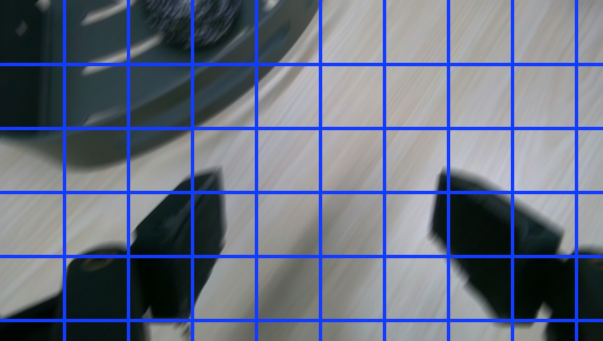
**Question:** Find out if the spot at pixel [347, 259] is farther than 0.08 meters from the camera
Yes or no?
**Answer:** Yes.

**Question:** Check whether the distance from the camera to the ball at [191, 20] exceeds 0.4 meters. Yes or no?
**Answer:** No.

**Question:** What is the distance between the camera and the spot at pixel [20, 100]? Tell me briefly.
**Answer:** 0.169 meters from the camera.

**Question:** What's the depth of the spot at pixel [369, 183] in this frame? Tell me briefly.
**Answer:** That's 0.172 meters.

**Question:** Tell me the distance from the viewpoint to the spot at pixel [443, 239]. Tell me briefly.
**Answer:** Looks like 0.095 meters.

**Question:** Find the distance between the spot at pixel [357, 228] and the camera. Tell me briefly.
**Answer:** Close to 0.165 meters.

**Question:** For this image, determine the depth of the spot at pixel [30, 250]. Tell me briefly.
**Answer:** Somewhere near 0.160 meters.

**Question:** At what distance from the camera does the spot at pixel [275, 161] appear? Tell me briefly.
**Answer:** It's roughly 0.176 meters from the lens.

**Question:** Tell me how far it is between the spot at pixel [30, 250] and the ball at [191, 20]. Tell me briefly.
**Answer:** I get 0.151 meters.

